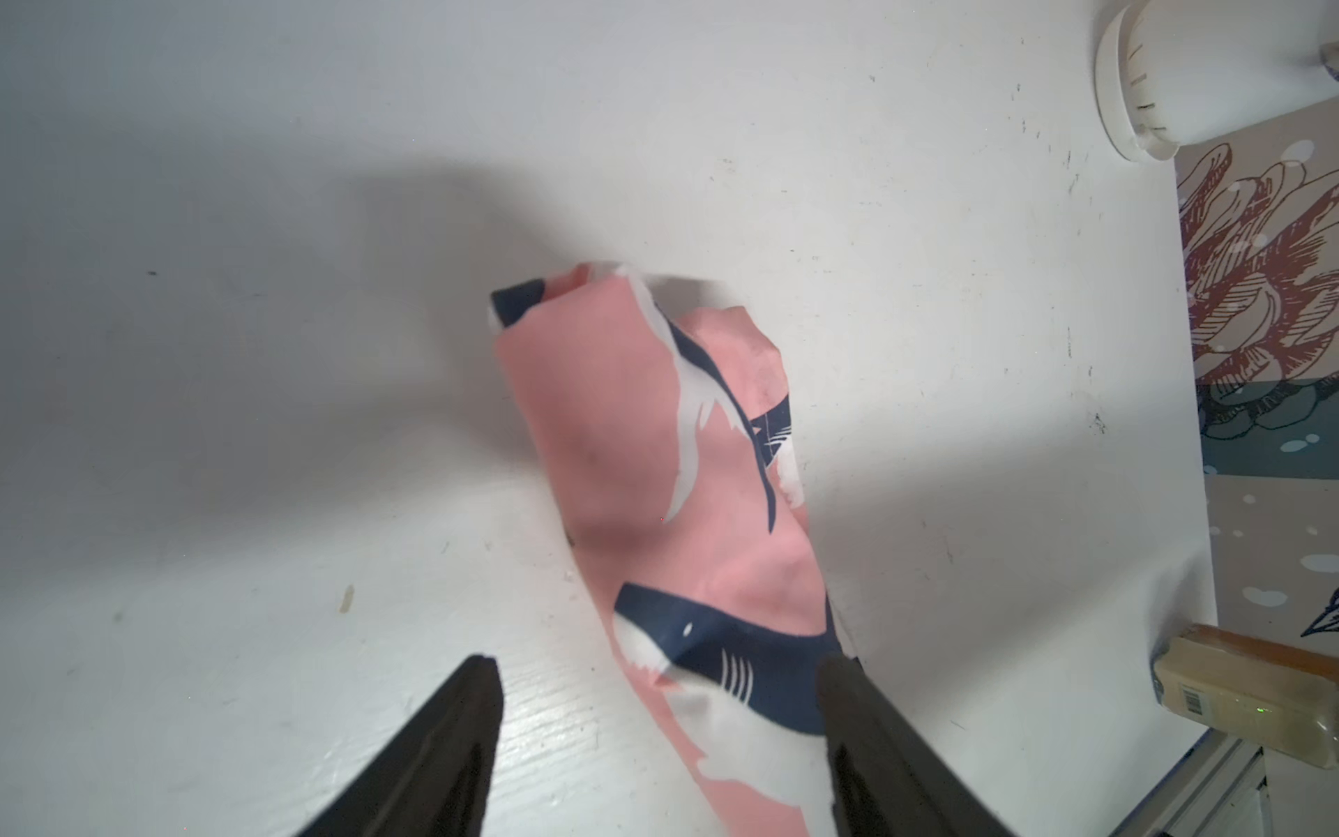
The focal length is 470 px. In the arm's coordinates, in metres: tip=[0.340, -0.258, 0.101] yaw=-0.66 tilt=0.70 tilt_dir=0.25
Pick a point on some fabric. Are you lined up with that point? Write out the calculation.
Fabric: pixel (681, 420)
Spot straight below the gripper: (554, 572)
Offset right in the picture ≈ 0.020 m
Offset up in the picture ≈ 0.050 m
Picture right, in the arm's axes = (cos(yaw), sin(yaw)) = (cos(-0.66), sin(-0.66)) = (0.790, -0.613)
Picture up, in the arm's axes = (-sin(yaw), cos(yaw)) = (0.613, 0.790)
Move = offset right × picture right + offset up × picture up = 0.020 × (0.790, -0.613) + 0.050 × (0.613, 0.790) = (0.046, 0.027) m
Goal = tip + move = (0.340, -0.258) + (0.046, 0.027) = (0.386, -0.231) m
Distance to move = √(0.046² + 0.027²) = 0.053 m
Lined up (within 0.02 m)? 0.053 ≥ 0.02, so no
